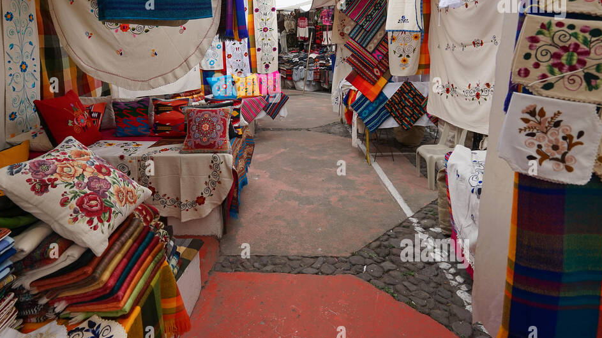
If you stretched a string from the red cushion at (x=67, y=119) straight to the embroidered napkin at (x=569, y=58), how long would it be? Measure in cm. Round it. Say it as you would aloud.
two hundred five centimetres

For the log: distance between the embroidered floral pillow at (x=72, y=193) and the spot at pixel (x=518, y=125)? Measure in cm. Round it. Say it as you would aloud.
one hundred ten centimetres

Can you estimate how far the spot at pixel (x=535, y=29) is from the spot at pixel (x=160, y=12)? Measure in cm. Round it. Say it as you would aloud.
eighty-eight centimetres

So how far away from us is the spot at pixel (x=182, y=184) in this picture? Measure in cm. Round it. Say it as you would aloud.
two hundred sixteen centimetres

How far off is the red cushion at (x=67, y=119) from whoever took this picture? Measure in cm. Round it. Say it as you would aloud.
two hundred fifteen centimetres

